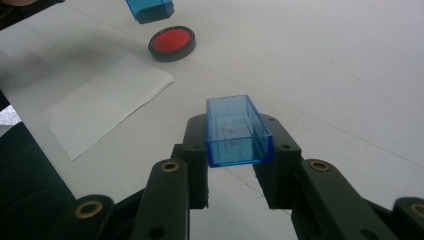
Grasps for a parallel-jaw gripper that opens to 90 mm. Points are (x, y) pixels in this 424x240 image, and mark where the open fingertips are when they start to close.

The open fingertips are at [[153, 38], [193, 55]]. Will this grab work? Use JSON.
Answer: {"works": true}

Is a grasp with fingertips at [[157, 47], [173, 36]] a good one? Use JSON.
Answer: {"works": false, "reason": "too_narrow"}

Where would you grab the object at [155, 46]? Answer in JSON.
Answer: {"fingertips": [[143, 56], [201, 35]]}

